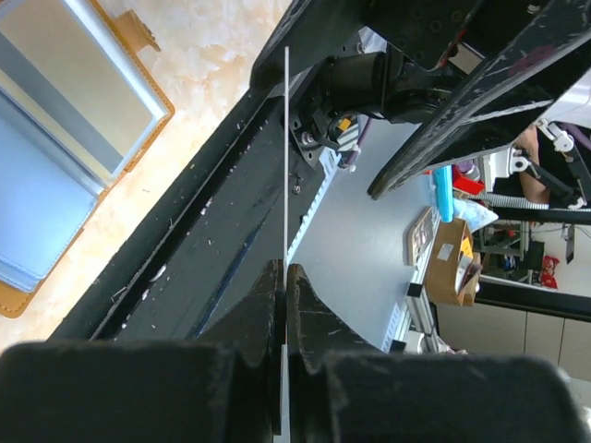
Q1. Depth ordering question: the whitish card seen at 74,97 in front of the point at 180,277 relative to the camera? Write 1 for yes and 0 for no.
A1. 1

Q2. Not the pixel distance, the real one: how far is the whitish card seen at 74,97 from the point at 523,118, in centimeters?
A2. 21.4

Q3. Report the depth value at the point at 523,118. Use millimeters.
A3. 163

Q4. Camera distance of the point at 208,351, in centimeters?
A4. 3.3

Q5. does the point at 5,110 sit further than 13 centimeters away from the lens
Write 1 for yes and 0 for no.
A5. 1

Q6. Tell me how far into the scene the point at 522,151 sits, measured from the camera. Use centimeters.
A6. 130.0

